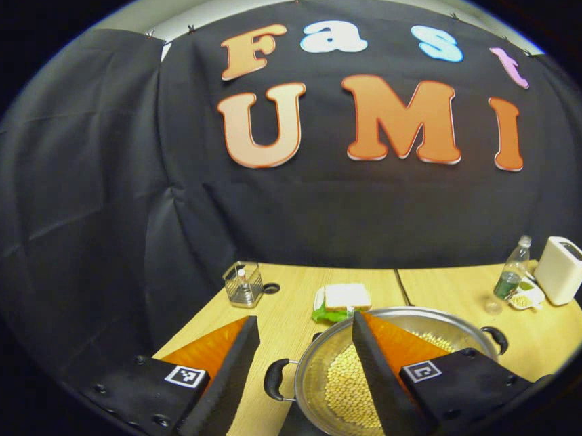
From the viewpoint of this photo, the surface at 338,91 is 56 cm away.
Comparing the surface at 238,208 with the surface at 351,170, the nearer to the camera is the surface at 351,170.
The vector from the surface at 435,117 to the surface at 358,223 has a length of 49 cm.
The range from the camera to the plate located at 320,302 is 58 cm.
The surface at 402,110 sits 52 cm from the camera.
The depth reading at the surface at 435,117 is 50 cm.
